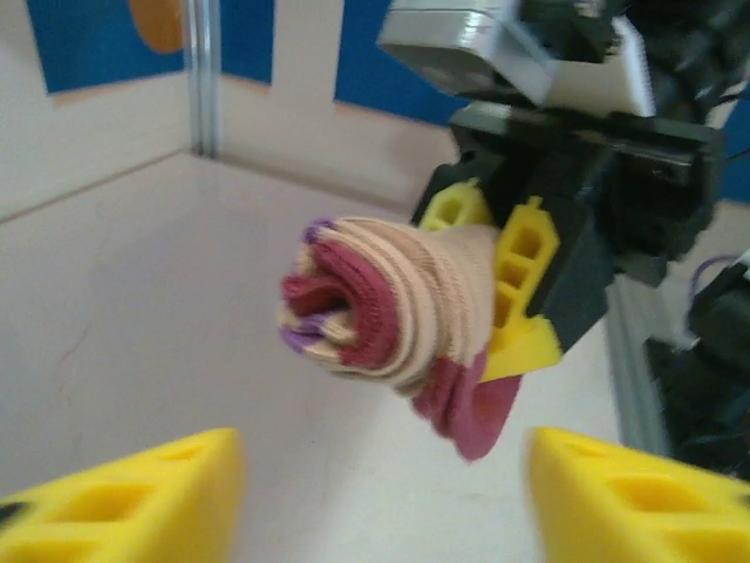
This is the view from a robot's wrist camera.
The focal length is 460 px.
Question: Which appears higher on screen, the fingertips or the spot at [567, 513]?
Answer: the fingertips

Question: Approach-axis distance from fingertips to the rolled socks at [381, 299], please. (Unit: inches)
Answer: 1.2

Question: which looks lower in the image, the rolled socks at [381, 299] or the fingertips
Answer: the fingertips

